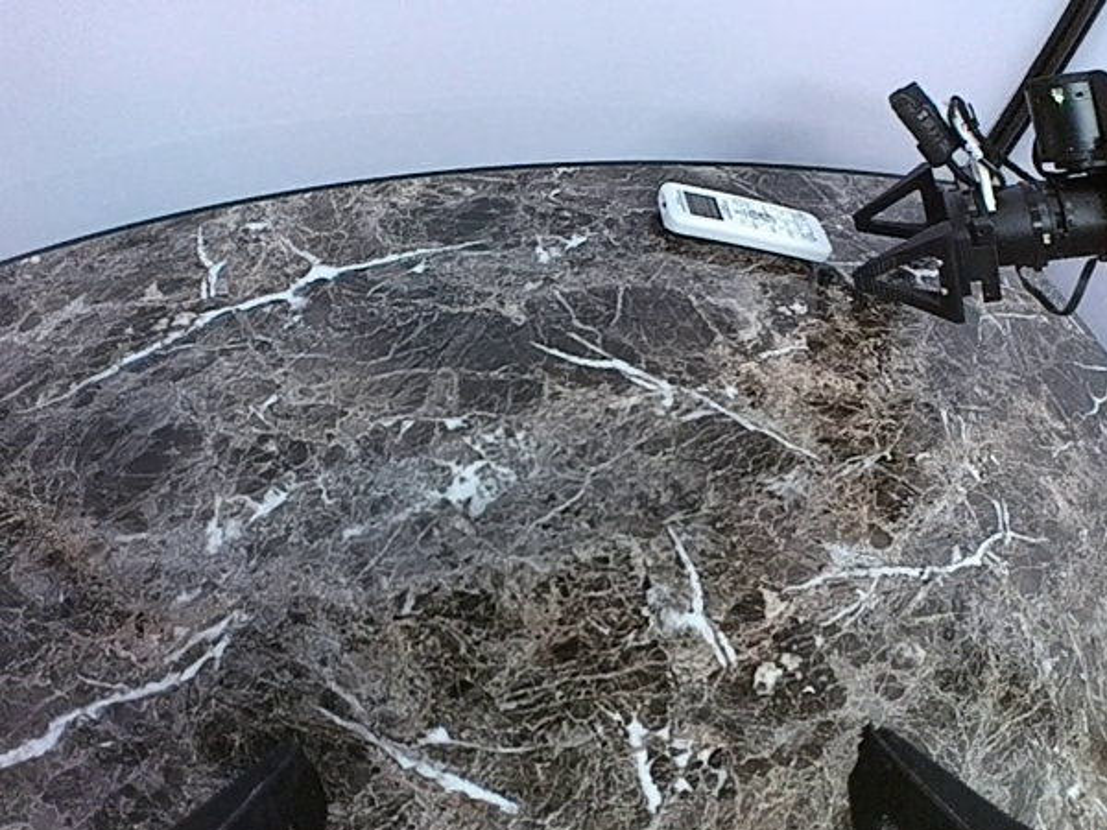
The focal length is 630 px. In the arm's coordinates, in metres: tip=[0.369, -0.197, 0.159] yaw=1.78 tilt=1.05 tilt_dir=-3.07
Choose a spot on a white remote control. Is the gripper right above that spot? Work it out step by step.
White remote control: at (703, 213)
Spot straight below the gripper: (498, 812)
Gap right in the picture ≈ 0.116 m
Gap up in the picture ≈ 0.358 m
Picture right, in the arm's axes = (cos(yaw), sin(yaw)) = (cos(1.78), sin(1.78)) = (-0.208, 0.978)
Picture up, in the arm's axes = (-sin(yaw), cos(yaw)) = (-0.978, -0.208)
Move = gap right × picture right + gap up × picture up = 0.116 × (-0.208, 0.978) + 0.358 × (-0.978, -0.208) = (-0.374, 0.039) m
New position = tip + move = (0.369, -0.197) + (-0.374, 0.039) = (-0.005, -0.158) m
Length of the move = √((-0.374)² + 0.039²) = 0.376 m
Lined up (within 0.02 m)? 0.376 ≥ 0.02, so no
